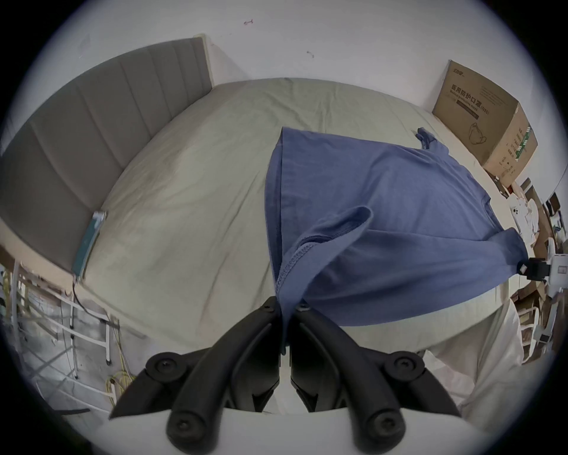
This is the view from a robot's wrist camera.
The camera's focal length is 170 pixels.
### Range to pixel 209,145? Give it in cm. Answer in a sentence.
Relative to the camera, pixel 209,145 sits at a depth of 32.6 cm.

### Tell me which of pixel 329,165 and pixel 336,131 is more distant from the lens. Answer in a sentence.
Comparing pixel 329,165 with pixel 336,131, the object at greater depth is pixel 336,131.

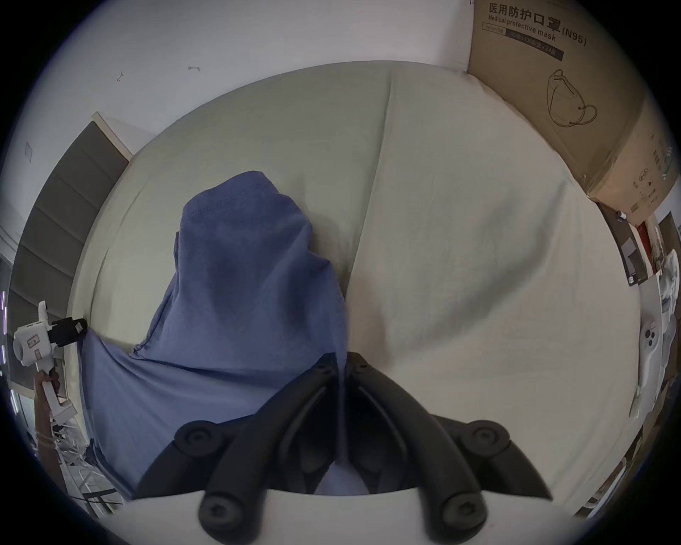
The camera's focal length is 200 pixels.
### Range to pixel 387,127? Give it in cm. Answer in a sentence.
Relative to the camera, pixel 387,127 sits at a depth of 20.1 cm.

### Tell me which of pixel 447,257 and pixel 217,183 is more distant from the lens. Answer in a sentence.
Comparing pixel 447,257 with pixel 217,183, the object at greater depth is pixel 217,183.

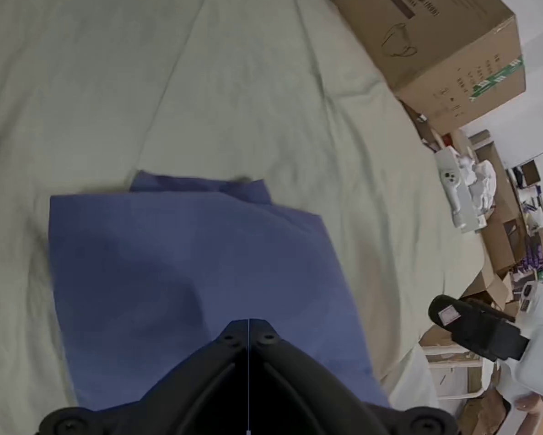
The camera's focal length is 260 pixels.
### Range to pixel 34,259? Give it in cm. Answer in a sentence.
Relative to the camera, pixel 34,259 sits at a depth of 11.4 cm.

### Tell me which of pixel 301,192 and pixel 78,132 is more distant from the lens. Answer in a sentence.
Comparing pixel 301,192 with pixel 78,132, the object at greater depth is pixel 301,192.

